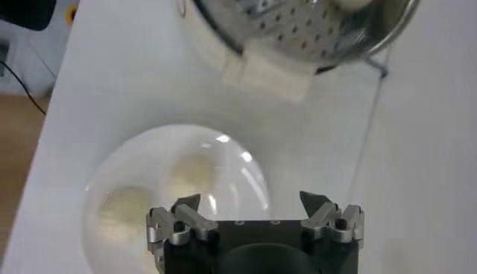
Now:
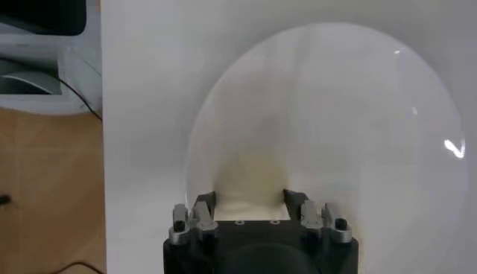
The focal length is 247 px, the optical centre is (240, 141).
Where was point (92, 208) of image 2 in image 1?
[1, 187]
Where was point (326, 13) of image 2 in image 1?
[208, 115]
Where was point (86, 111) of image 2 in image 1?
[26, 96]
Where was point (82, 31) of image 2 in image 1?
[43, 29]
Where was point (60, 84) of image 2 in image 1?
[5, 68]
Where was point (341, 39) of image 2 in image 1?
[209, 135]
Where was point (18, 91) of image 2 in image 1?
out of view
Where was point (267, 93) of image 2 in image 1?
[155, 156]
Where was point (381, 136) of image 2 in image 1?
[224, 197]
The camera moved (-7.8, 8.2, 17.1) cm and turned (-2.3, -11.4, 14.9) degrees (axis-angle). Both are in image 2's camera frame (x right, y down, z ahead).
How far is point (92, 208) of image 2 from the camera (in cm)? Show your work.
Same point in image 1: (1, 187)
Lens distortion: small
With the camera's turn undone = (1, 187) rotated by (2.3, 11.4, -14.9) degrees = (98, 216)
Disparity in y = 216 - 208 = 8 px, too small to triangulate
Depth by eye: about 98.9 cm
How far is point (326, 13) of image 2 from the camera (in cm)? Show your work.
Same point in image 1: (208, 115)
Lens distortion: small
With the camera's turn undone = (208, 115) rotated by (2.3, 11.4, -14.9) degrees = (250, 108)
Disparity in y = 108 - 13 = 95 px
Pixels from centre = 108 - 141 = -33 px
Depth = (focal length * move down - pixels from centre * move ahead) / disparity = (247 * 8.2 - (-33) * 17.1) / 95 = (2025.4 - (-564.3)) / 95 = 2589.7 / 95 = 27.3 cm
